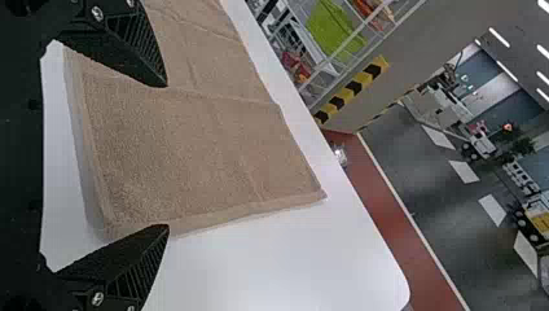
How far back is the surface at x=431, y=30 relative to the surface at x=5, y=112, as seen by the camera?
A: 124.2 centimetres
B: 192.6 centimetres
B

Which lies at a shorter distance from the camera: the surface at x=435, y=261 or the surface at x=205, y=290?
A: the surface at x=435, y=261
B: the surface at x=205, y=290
B

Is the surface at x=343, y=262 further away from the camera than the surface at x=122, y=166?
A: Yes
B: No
A

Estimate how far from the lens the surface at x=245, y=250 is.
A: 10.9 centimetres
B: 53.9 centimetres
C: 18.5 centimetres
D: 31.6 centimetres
D

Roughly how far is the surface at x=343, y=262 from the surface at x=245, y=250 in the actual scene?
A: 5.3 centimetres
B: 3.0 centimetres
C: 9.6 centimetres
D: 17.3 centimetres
D

